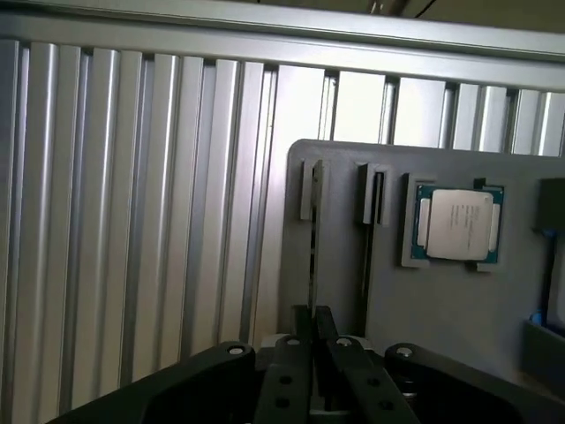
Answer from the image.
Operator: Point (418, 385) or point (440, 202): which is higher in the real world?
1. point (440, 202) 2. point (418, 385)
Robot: 2. point (418, 385)
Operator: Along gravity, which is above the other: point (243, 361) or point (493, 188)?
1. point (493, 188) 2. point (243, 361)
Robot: 2. point (243, 361)
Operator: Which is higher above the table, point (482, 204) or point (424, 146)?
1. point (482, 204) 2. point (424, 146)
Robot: 1. point (482, 204)
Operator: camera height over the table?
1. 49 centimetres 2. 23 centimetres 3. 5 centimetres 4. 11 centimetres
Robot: 2. 23 centimetres
